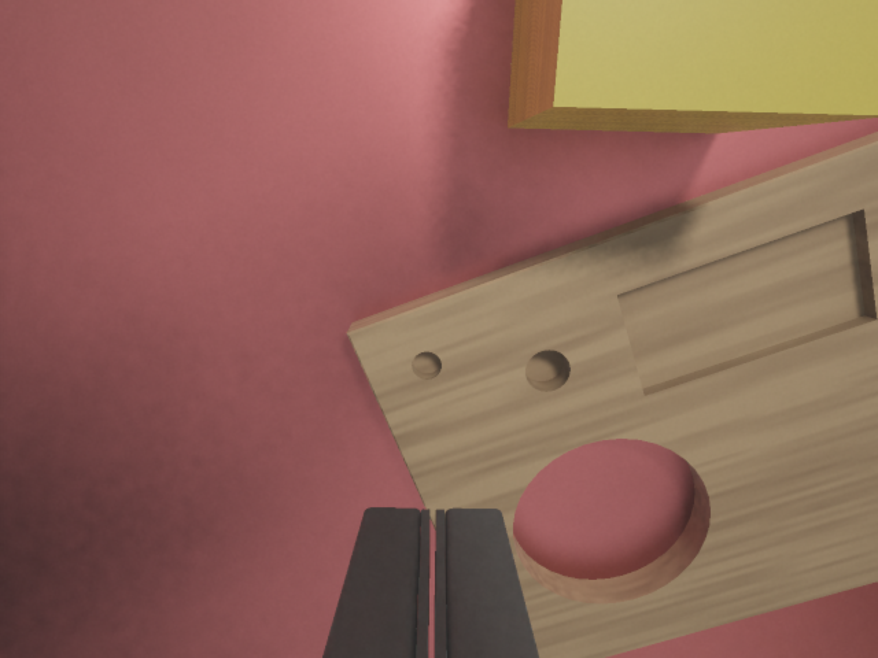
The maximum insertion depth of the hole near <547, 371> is 6 millimeters.
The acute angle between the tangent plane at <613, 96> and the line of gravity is 90°.
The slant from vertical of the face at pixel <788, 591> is 90°.
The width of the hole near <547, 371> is 10 millimeters.
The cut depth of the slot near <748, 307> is 3 millimeters.
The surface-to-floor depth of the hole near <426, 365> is 4 millimeters.
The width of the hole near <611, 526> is 48 millimeters.
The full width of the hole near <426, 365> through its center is 7 millimeters.
